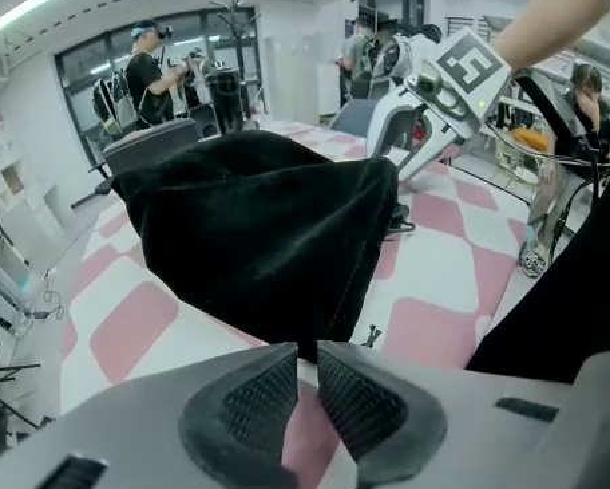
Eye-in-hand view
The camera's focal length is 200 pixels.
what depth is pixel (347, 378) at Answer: 8.0 cm.
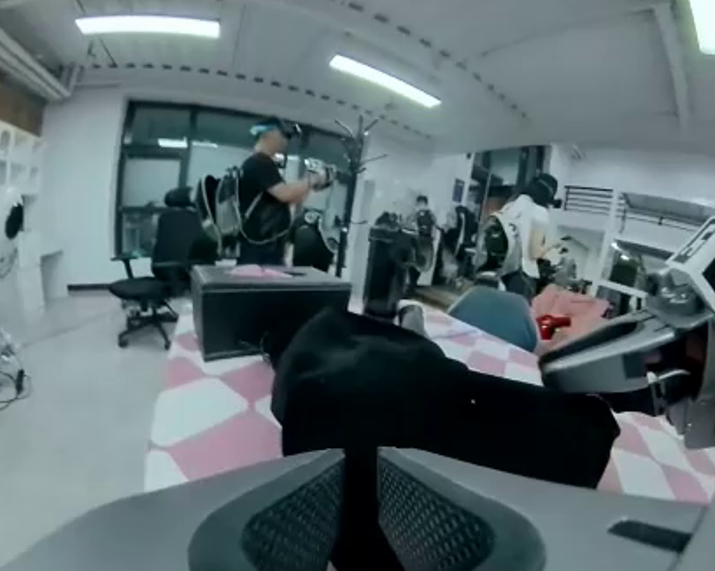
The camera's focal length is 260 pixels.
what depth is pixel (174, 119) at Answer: 302.2 cm.
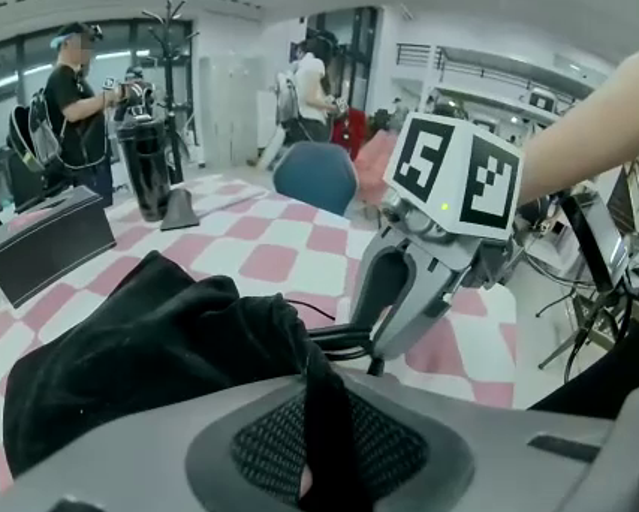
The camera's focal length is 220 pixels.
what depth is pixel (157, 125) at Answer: 31.2 cm.
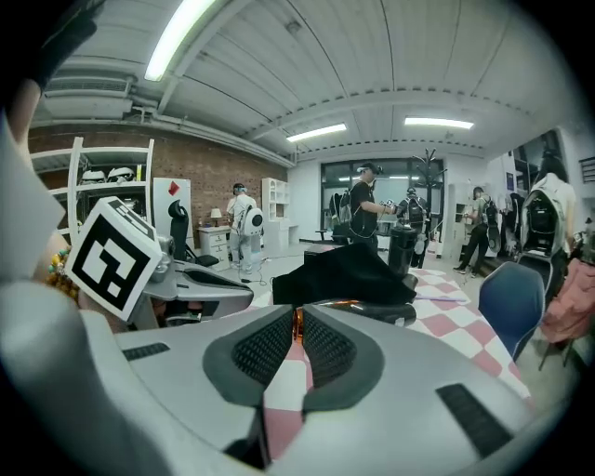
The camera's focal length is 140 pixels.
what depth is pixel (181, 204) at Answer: 164.6 cm.
